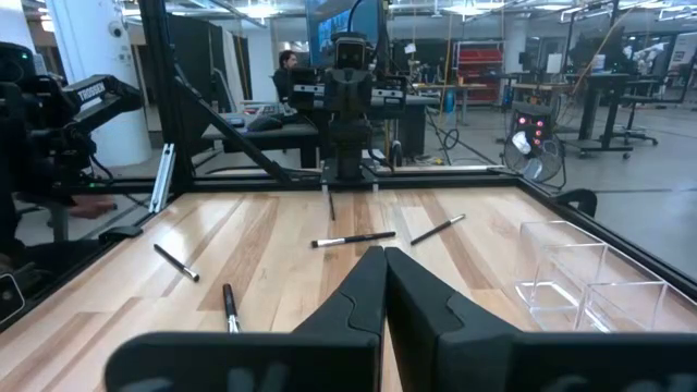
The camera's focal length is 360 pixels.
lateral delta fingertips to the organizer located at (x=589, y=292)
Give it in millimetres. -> Just about 251 mm to the right.
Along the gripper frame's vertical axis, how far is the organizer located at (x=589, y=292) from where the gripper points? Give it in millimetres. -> It's 175 mm down in the gripper's frame.
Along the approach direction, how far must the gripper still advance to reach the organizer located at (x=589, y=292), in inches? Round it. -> The organizer located at (x=589, y=292): 9 in.
